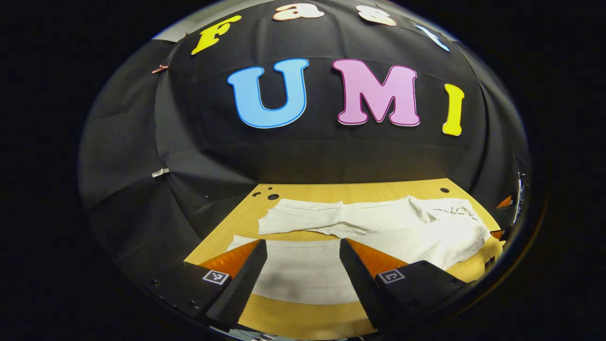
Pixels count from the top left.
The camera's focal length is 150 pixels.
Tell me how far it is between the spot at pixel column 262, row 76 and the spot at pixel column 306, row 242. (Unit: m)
0.64
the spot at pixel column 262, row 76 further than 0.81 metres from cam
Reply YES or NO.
NO
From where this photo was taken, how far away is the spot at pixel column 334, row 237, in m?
0.39
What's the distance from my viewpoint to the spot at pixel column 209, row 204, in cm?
70
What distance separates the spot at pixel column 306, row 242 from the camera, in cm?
38
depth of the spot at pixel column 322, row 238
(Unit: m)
0.39
